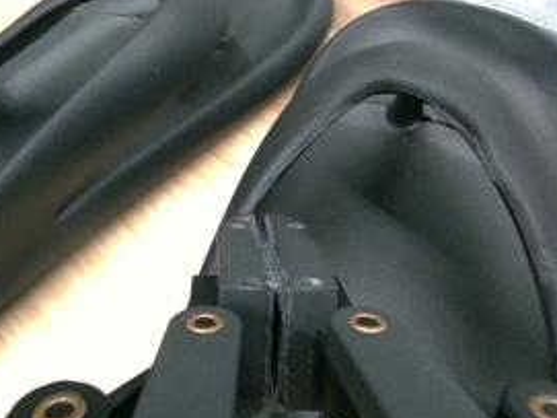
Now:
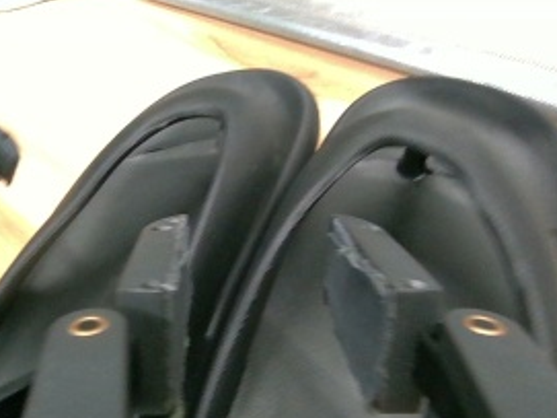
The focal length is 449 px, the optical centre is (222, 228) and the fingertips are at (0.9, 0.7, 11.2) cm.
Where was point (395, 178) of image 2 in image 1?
[385, 126]
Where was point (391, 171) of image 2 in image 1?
[380, 119]
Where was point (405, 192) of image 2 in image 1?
[396, 143]
